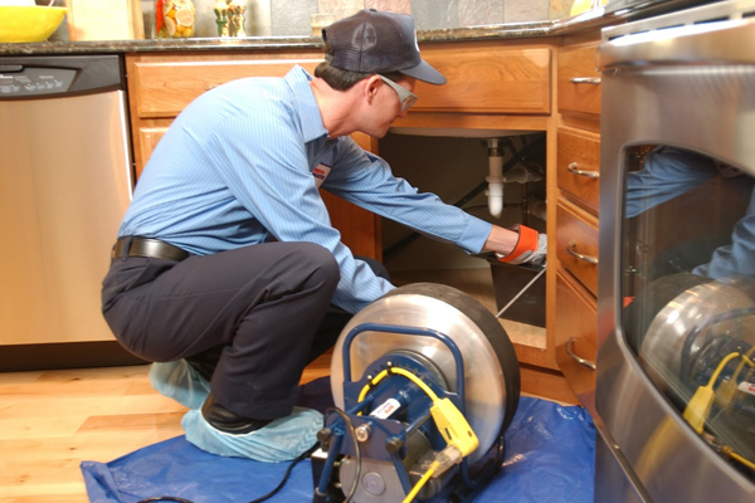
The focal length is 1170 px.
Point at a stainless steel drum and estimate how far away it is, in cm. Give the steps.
Location: (462, 331)
Opposite edges: (361, 311), (517, 389)
Apparent span = sqrt((517 - 361)**2 + (389 - 311)**2) = 174 px
Actual span ~ 35.4 cm
Distance = focal length * actual span / apparent span = 1170 * 35.4 / 174 = 238.0 cm
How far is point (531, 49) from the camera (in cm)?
279.5
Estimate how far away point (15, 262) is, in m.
3.199
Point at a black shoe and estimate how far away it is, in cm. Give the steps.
Location: (229, 419)
Opposite edges: (201, 409), (266, 425)
Apparent span = sqrt((266 - 201)**2 + (425 - 409)**2) = 67 px
Actual span ~ 15.2 cm
Distance = focal length * actual span / apparent span = 1170 * 15.2 / 67 = 265.4 cm
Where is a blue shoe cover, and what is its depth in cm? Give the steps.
Location: (259, 440)
Opposite edges: (186, 438), (316, 435)
Apparent span = sqrt((316 - 186)**2 + (438 - 435)**2) = 130 px
Actual span ~ 29.9 cm
Distance = focal length * actual span / apparent span = 1170 * 29.9 / 130 = 269.1 cm
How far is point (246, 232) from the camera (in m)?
2.708
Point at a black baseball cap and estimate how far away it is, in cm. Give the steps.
Location: (379, 45)
Opposite edges: (324, 28), (444, 77)
Apparent span = sqrt((444 - 324)**2 + (77 - 28)**2) = 130 px
Actual span ~ 28.9 cm
Distance = focal length * actual span / apparent span = 1170 * 28.9 / 130 = 260.1 cm
